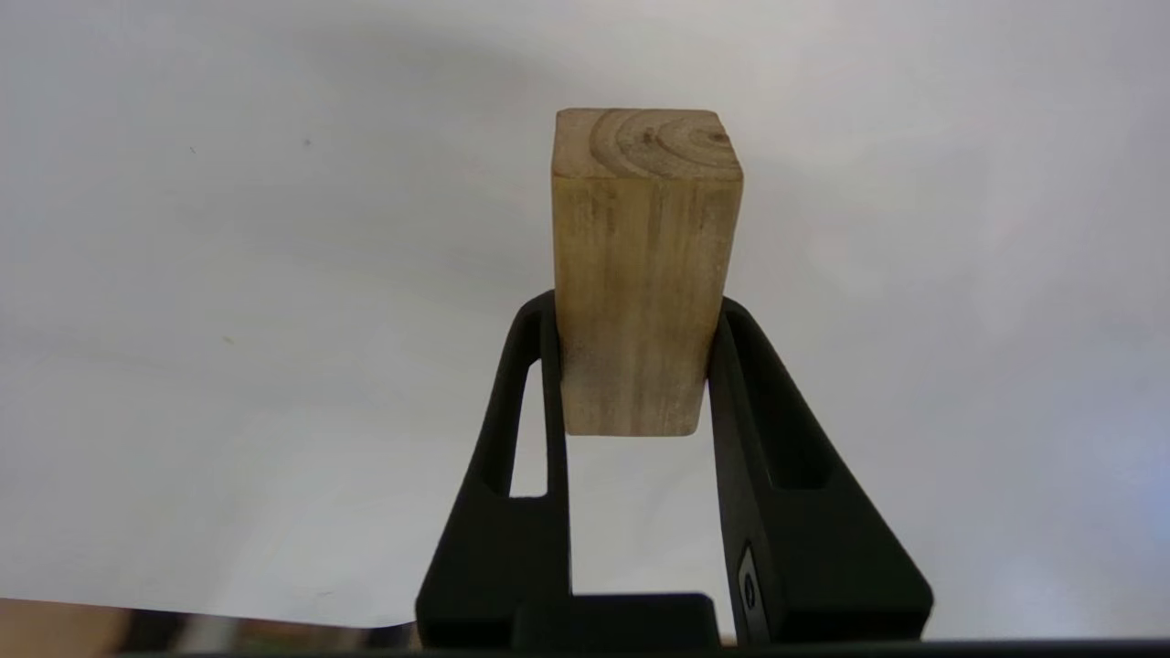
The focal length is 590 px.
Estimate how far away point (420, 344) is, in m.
0.23
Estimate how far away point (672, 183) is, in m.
0.09
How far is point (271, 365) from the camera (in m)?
0.22
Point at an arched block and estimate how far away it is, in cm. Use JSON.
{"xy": [646, 264], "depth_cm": 9.7}
